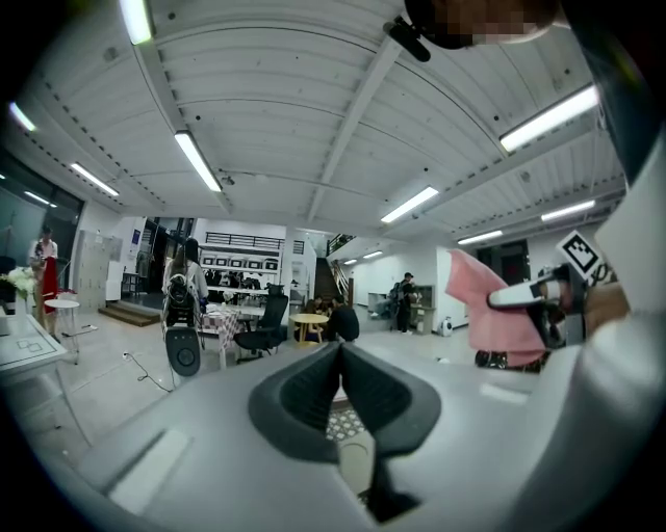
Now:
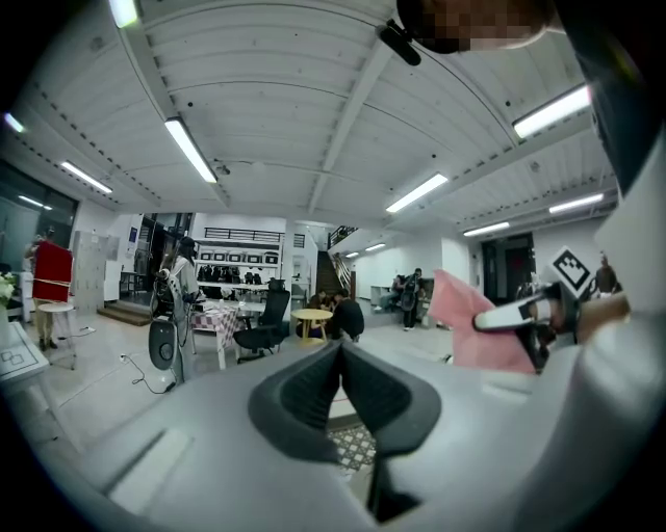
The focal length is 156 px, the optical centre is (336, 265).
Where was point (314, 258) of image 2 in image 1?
[313, 264]
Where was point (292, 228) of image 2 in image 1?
[292, 235]
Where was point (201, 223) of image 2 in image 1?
[202, 228]
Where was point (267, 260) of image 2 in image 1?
[267, 266]
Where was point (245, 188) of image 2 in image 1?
[247, 197]
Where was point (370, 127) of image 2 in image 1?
[365, 143]
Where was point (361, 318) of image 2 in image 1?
[357, 323]
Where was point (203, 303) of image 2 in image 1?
[206, 306]
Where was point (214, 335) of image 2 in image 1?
[217, 336]
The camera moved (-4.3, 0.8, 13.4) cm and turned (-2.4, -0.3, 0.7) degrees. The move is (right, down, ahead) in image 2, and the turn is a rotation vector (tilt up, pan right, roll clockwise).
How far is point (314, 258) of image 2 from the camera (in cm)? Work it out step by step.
In image 1: (313, 264)
Lens distortion: small
Corrected for the turn = (313, 264) rotated by (2.4, 0.3, -0.7) degrees = (314, 258)
Parallax in x = 314 − 314 = 0 px, too small to triangulate
Depth by eye ≈ 520.9 cm
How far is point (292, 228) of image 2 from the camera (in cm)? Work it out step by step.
In image 1: (292, 235)
Lens distortion: small
Corrected for the turn = (292, 235) rotated by (2.4, 0.3, -0.7) degrees = (292, 229)
Parallax in y = 229 − 228 = 1 px, too small to triangulate
Depth by eye ≈ 338.1 cm
